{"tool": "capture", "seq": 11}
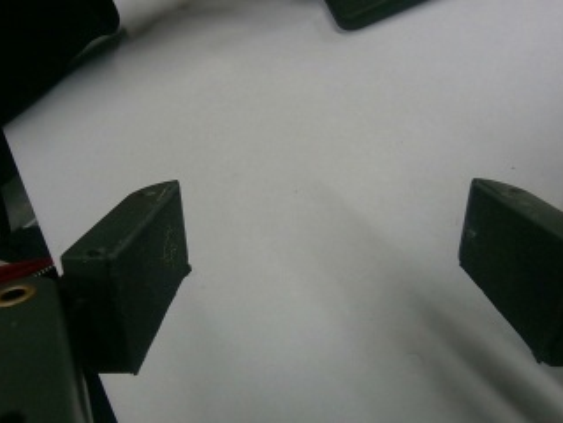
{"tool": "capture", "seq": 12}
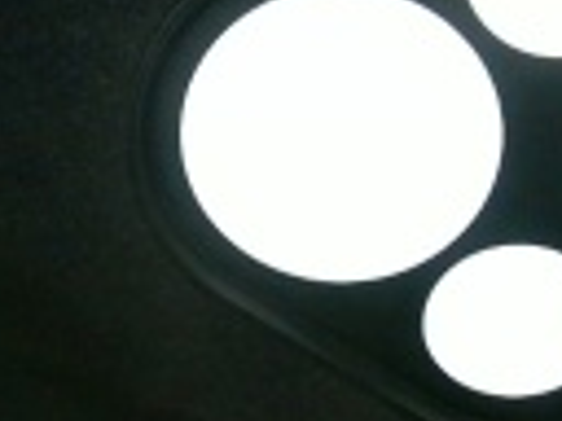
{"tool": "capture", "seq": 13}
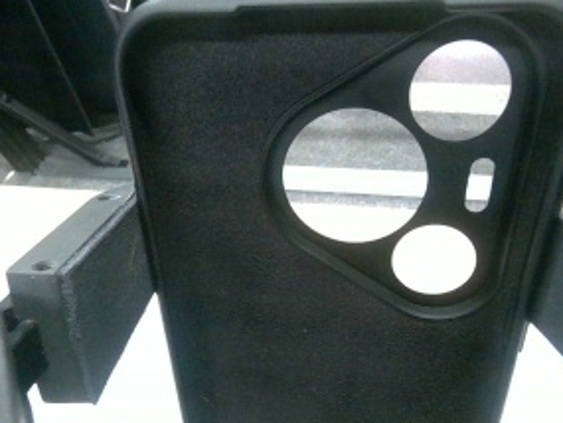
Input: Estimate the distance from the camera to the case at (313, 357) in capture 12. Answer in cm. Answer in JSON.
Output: {"value_cm": 8.8}
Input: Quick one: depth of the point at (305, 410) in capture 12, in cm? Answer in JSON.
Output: {"value_cm": 8.9}
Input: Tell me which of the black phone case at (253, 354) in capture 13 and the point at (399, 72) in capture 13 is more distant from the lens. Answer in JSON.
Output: {"value": "black phone case at (253, 354) in capture 13"}
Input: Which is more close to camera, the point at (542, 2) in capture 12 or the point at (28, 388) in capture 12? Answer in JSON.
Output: {"value": "point at (28, 388) in capture 12"}
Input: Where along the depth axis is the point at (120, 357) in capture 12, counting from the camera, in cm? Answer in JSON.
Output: {"value_cm": 8.8}
